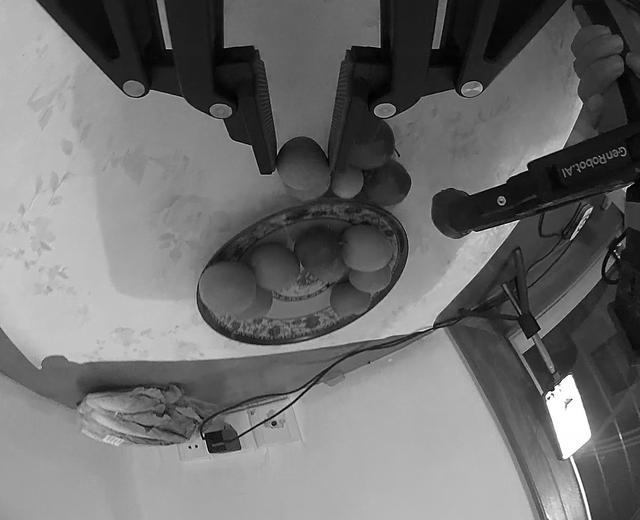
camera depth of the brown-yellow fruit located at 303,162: 4.6 inches
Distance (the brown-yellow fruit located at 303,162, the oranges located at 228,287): 3.5 inches
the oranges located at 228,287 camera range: 6.5 inches
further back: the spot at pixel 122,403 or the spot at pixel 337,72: the spot at pixel 122,403
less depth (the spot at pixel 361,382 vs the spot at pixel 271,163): the spot at pixel 271,163
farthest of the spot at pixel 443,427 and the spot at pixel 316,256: the spot at pixel 443,427
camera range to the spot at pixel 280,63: 4.7 inches
